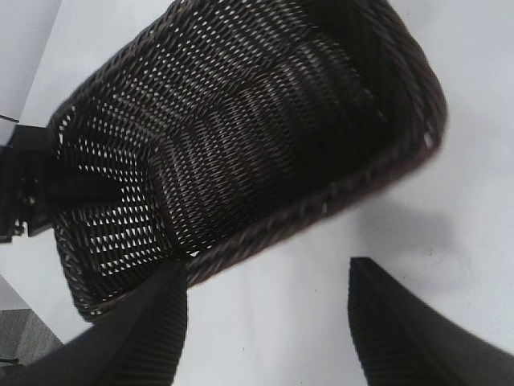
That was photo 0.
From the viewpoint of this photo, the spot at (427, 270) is 30cm away.
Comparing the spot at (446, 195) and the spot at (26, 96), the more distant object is the spot at (26, 96).
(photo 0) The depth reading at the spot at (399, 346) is 8cm.
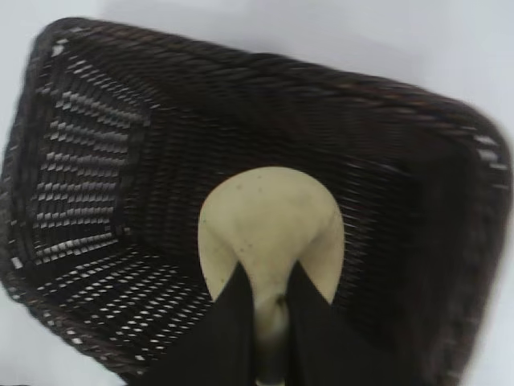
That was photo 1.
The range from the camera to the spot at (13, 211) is 30cm.
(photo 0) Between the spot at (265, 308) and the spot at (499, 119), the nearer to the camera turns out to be the spot at (499, 119).
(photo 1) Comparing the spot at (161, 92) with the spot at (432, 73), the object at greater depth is the spot at (161, 92).
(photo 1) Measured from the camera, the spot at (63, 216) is 33cm away.
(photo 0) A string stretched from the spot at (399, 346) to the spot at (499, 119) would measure 28cm.
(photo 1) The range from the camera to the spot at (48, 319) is 27cm.
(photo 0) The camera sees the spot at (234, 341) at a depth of 37cm.
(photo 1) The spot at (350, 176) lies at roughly 30cm from the camera.
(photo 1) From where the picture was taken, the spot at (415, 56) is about 30cm away.
